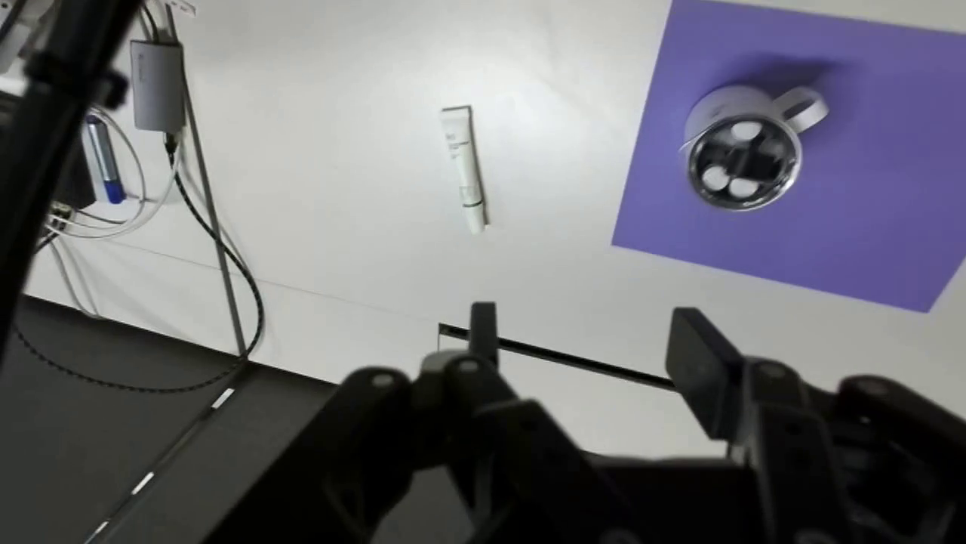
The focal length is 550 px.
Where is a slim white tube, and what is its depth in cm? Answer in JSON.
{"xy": [464, 162], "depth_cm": 61.3}
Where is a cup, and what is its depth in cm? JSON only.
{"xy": [713, 113], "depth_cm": 46.1}
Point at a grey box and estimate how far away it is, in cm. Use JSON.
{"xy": [157, 87], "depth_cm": 66.7}
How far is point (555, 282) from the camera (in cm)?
68.2
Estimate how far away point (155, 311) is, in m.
0.93
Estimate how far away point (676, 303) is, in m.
0.65
